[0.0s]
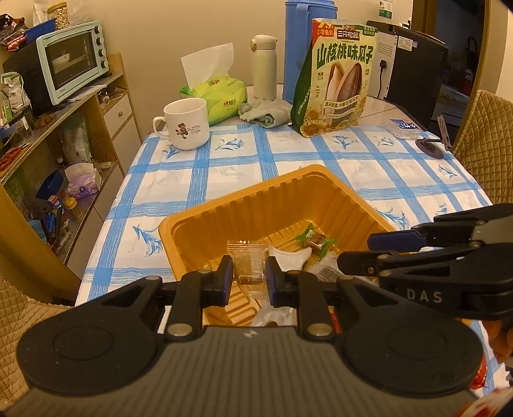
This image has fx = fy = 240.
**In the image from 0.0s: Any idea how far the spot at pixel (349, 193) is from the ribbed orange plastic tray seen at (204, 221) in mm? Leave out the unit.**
167

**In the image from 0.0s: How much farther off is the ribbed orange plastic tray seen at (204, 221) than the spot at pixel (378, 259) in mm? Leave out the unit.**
110

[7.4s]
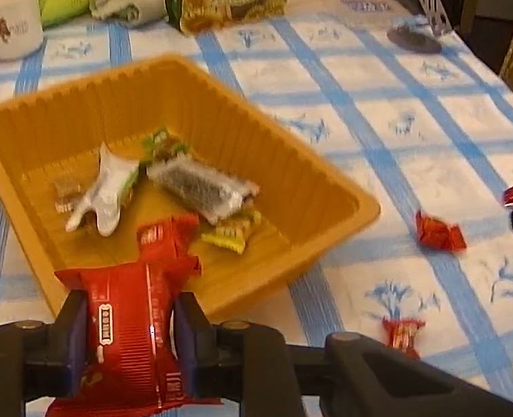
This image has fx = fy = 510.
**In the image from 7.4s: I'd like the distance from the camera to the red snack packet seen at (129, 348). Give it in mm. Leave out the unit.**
133

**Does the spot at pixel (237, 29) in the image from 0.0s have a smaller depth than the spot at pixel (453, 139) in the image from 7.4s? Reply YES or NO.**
NO.

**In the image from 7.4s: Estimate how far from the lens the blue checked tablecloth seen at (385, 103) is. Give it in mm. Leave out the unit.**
562

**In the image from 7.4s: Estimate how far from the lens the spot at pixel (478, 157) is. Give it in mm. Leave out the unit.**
503

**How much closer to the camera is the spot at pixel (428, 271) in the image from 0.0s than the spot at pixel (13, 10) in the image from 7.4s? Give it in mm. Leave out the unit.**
442

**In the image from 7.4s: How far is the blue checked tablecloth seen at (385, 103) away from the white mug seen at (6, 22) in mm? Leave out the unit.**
466

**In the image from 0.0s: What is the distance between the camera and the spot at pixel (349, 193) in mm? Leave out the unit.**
262

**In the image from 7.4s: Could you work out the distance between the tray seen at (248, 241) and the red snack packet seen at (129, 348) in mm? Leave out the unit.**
255

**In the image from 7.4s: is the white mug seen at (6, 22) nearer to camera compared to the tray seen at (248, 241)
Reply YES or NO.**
NO.

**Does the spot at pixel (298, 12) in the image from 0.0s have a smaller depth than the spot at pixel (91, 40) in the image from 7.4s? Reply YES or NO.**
YES.

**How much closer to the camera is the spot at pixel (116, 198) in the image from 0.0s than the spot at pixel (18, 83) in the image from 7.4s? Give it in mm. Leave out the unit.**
180

